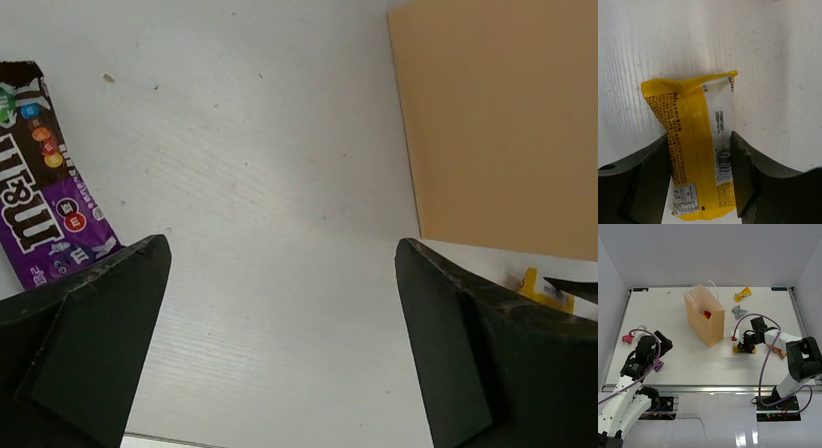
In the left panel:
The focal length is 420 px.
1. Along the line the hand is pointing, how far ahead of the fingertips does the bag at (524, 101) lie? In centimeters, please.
~14.0 centimeters
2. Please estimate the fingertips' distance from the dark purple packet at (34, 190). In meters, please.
~0.162 meters
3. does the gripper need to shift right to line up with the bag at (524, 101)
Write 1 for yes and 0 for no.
1
